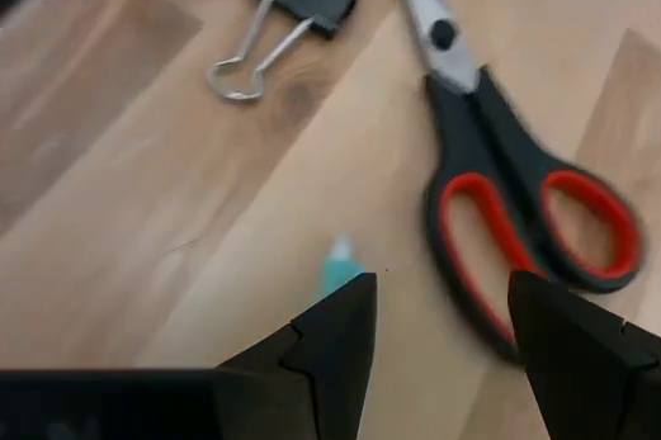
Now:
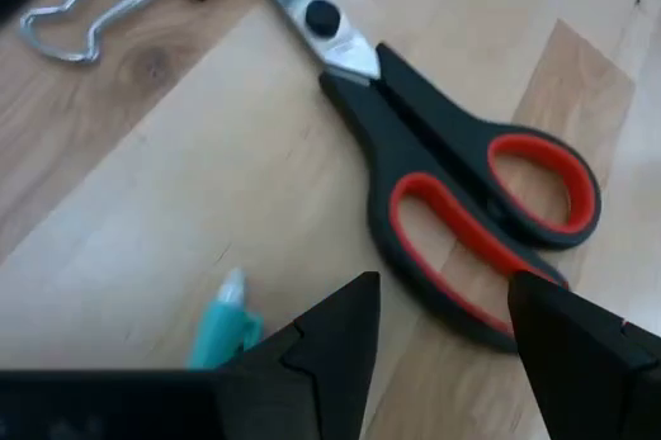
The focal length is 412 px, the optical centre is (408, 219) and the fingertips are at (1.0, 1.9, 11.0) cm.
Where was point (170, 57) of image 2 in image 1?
[310, 91]
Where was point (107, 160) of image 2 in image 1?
[271, 178]
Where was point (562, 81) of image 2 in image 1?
[632, 87]
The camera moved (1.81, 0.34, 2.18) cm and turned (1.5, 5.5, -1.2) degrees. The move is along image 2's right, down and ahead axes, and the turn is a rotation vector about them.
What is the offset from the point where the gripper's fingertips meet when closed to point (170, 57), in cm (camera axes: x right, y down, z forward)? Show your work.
Match in image 1: (310, 91)
Lens distortion: small
With the camera's turn undone = (310, 91) rotated by (-1.5, -5.5, 1.2) degrees = (271, 97)
Disparity in x = 271 - 170 = 101 px
Pixels from centre = 271 - 408 = -137 px
Depth = (focal length × move right - pixels from centre × move ahead) / disparity = (412 × 1.81 - (-137) × 2.18) / 101 = (745.72 - (-298.66)) / 101 = 1044.38 / 101 = 10.3 cm
Right of the camera = (x - centre x) × depth / focal length = (170 - 408) × 10.3 / 412 = -6.0 cm
Down from the camera = (y - centre y) × depth / focal length = (57 - 219) × 10.3 / 412 = -4.1 cm
Offset = (right, down, depth) - fingertips = (-6.0, -4.1, 10.3) - (1.0, 1.9, 11.0) = (-7.0, -6.0, -0.7) cm
Between the fingers? no
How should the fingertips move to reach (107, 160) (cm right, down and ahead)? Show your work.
Match in image 1: (271, 178)
Lens distortion: small
With the camera's turn undone = (271, 178) rotated by (-1.5, -5.5, 1.2) degrees = (227, 184)
Disparity in x = 227 - 107 = 120 px
Pixels from centre = 227 - 408 = -181 px
Depth = (focal length × move right - pixels from centre × move ahead) / disparity = (412 × 1.81 - (-181) × 2.18) / 120 = (745.72 - (-394.58)) / 120 = 1140.3 / 120 = 9.5 cm
Right of the camera = (x - centre x) × depth / focal length = (107 - 408) × 9.5 / 412 = -6.9 cm
Down from the camera = (y - centre y) × depth / focal length = (160 - 219) × 9.5 / 412 = -1.4 cm
Offset = (right, down, depth) - fingertips = (-6.9, -1.4, 9.5) - (1.0, 1.9, 11.0) = (-7.9, -3.3, -1.5) cm
Between the fingers? no
